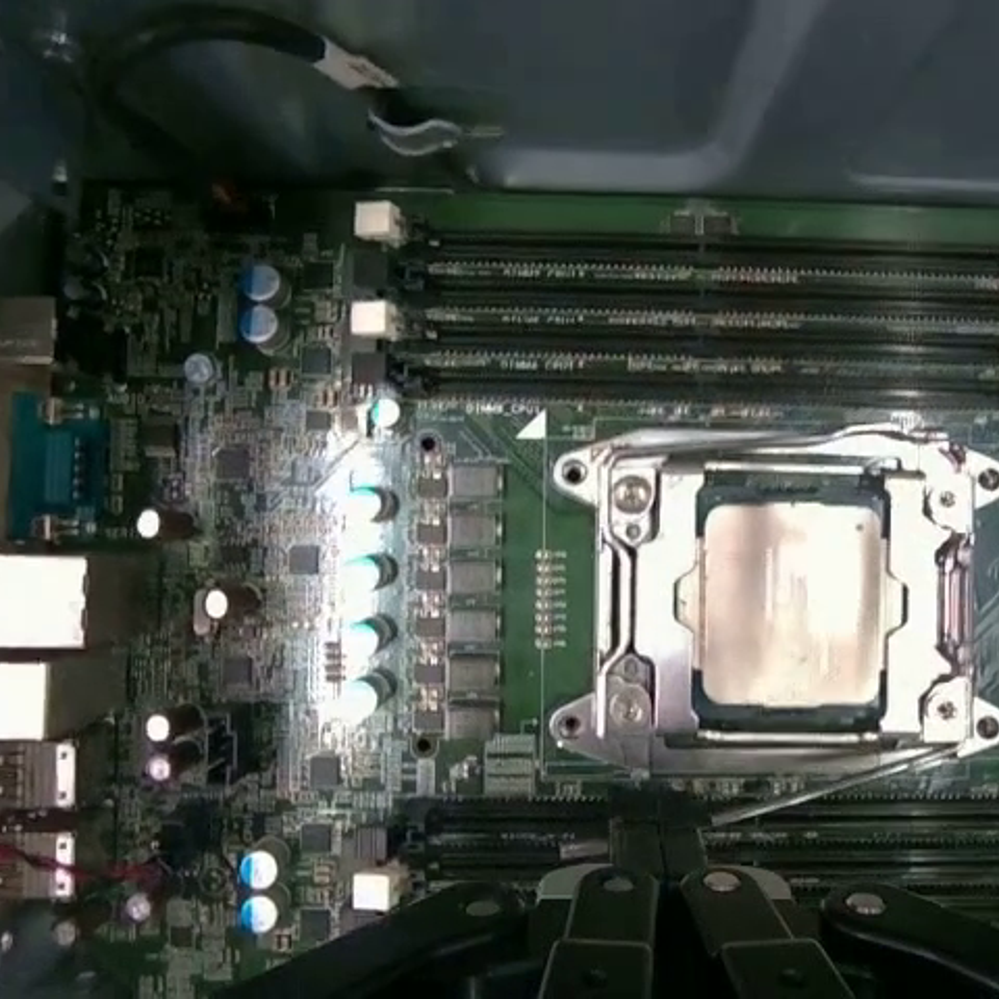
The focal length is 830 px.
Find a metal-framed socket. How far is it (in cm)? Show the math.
Location: (619, 606)
Edge pixels: (599, 601), (971, 604)
Apparent span = sqrt((971 - 599)**2 + (604 - 601)**2) = 372 px
Real span ~ 8.3 cm
Distance from the camera = focal length * real span / apparent span = 830 * 8.3 / 372 = 18.5 cm
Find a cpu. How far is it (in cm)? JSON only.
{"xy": [791, 606], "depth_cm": 17.9}
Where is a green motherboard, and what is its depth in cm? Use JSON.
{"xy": [502, 560], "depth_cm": 18.4}
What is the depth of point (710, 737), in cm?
18.2
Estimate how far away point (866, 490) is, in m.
0.183
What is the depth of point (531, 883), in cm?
17.9
